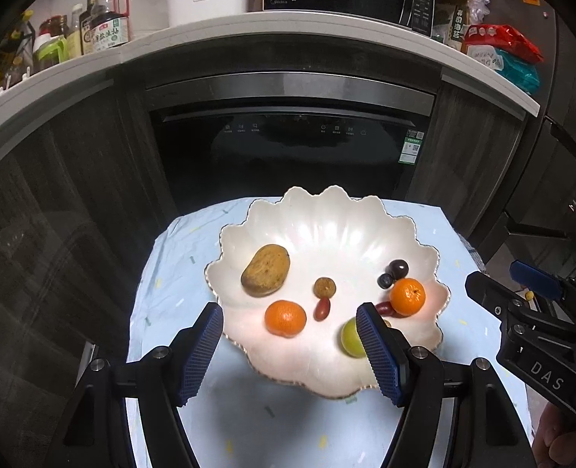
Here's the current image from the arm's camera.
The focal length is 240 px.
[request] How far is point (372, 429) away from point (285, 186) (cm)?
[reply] about 49.3 centimetres
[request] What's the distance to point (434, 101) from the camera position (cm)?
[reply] about 36.1 centimetres
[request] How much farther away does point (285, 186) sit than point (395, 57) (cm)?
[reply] about 23.3 centimetres
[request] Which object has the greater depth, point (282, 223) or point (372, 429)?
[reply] point (282, 223)
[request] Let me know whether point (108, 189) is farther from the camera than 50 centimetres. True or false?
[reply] false
